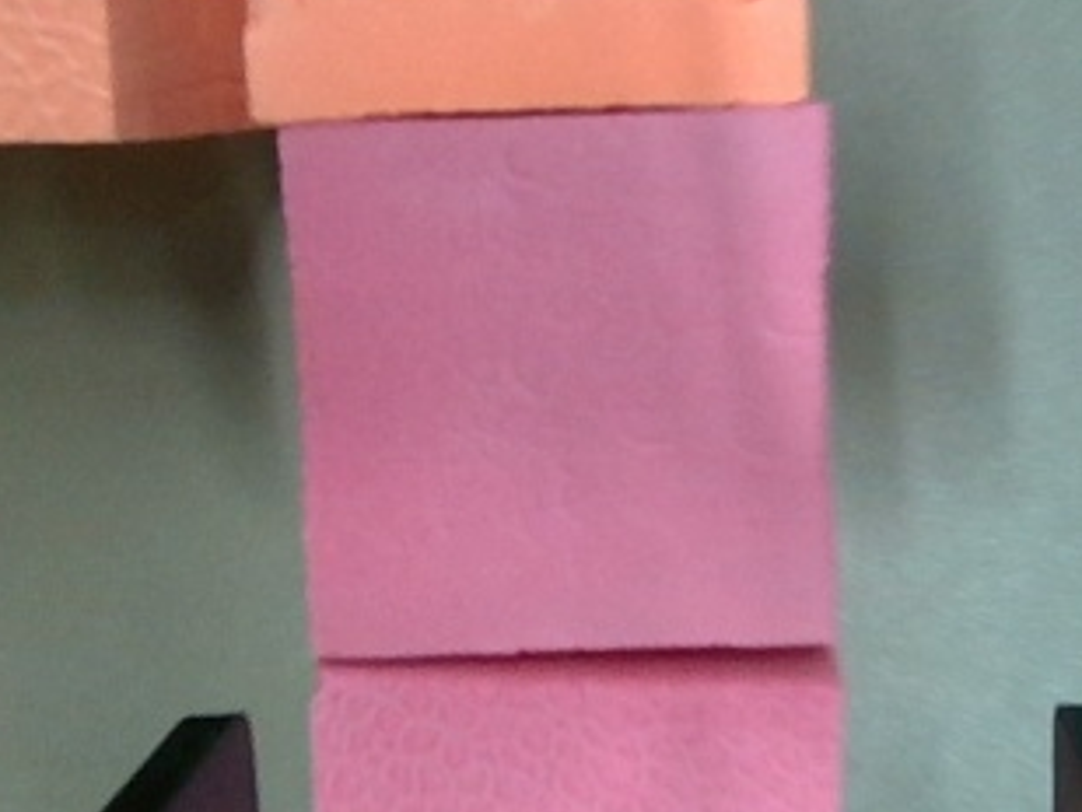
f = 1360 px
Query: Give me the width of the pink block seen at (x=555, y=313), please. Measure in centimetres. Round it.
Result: 6 cm
